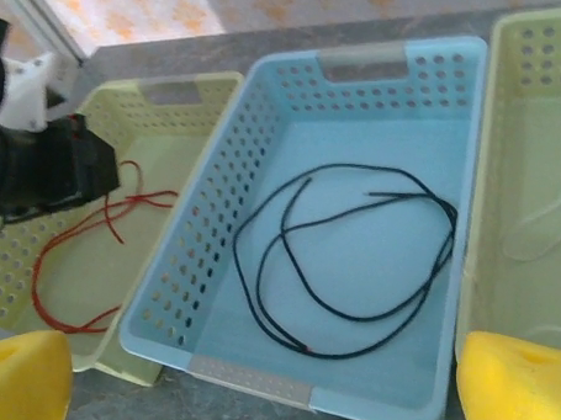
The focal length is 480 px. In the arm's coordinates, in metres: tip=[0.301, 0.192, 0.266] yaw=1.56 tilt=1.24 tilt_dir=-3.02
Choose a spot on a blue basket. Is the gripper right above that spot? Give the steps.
Blue basket: pixel (223, 177)
Going straight down, the gripper lands: below the picture
Offset right in the picture ≈ -0.116 m
Offset up in the picture ≈ 0.254 m
Picture right, in the arm's axes = (cos(yaw), sin(yaw)) = (cos(1.56), sin(1.56)) = (0.011, 1.000)
Picture up, in the arm's axes = (-sin(yaw), cos(yaw)) = (-1.000, 0.011)
Move = offset right × picture right + offset up × picture up = -0.116 × (0.011, 1.000) + 0.254 × (-1.000, 0.011) = (-0.255, -0.113) m
Target = tip + move = (0.301, 0.192) + (-0.255, -0.113) = (0.046, 0.079) m
Distance to move = √((-0.255)² + (-0.113)²) = 0.279 m
Lined up (within 0.02 m)? 0.279 ≥ 0.02, so no
